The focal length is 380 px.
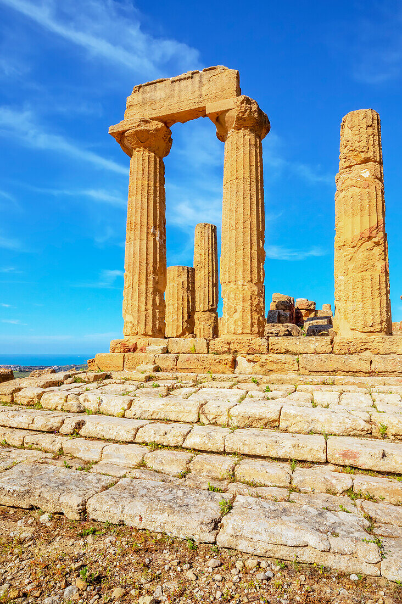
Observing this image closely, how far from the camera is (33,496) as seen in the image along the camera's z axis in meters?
4.75

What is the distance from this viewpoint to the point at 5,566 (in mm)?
3635

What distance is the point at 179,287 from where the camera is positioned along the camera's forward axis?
17266 mm

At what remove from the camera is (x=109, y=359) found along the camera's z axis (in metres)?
11.2

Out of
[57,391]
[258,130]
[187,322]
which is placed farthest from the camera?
[187,322]

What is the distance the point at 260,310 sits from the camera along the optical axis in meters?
10.6

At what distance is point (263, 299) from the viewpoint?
10.8 metres

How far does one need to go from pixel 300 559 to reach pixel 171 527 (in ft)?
4.28

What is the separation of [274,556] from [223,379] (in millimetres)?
5565

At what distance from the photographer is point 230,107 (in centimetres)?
1120

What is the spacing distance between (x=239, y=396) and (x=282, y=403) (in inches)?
40.4

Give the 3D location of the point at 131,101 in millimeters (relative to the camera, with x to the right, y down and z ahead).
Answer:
(-2333, -6741, 12844)

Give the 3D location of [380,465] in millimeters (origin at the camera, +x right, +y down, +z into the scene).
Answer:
(2249, 2050, 4781)

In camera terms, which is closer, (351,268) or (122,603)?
(122,603)

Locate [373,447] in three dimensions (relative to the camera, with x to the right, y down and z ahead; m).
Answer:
(2.26, 1.91, 5.01)

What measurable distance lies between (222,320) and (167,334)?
6890 millimetres

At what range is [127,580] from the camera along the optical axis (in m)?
3.37

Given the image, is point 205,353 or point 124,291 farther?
point 124,291

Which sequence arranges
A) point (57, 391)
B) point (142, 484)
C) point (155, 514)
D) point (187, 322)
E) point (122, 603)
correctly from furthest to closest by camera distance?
point (187, 322) > point (57, 391) > point (142, 484) > point (155, 514) > point (122, 603)

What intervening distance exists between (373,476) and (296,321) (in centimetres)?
2038

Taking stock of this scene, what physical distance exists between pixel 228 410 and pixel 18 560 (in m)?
3.63

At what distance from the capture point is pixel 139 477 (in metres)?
5.15

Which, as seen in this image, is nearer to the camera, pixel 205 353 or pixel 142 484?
pixel 142 484
